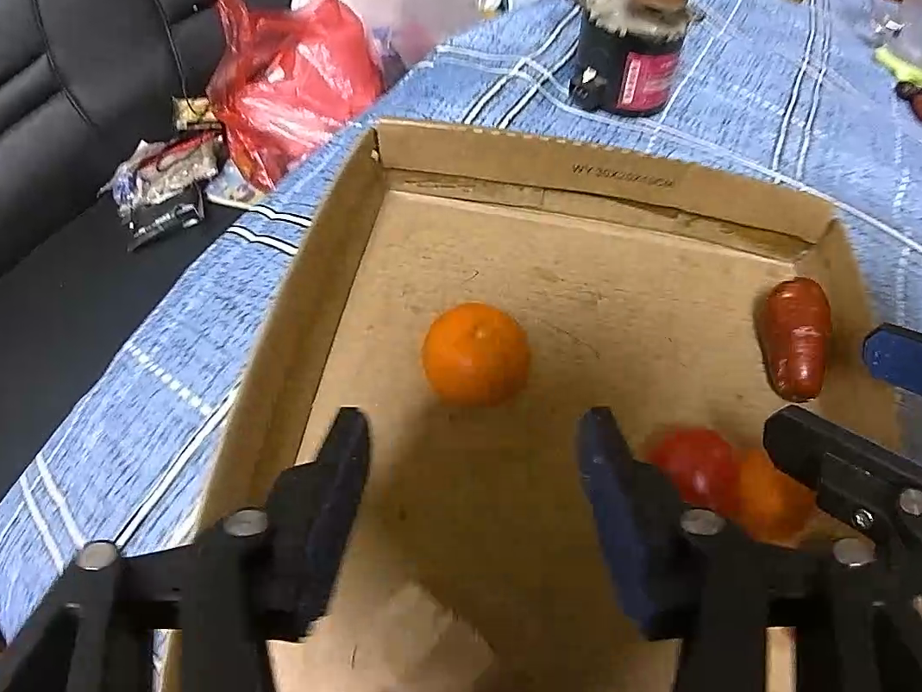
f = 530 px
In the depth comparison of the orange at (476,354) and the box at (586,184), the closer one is the orange.
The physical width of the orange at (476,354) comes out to 3 centimetres.
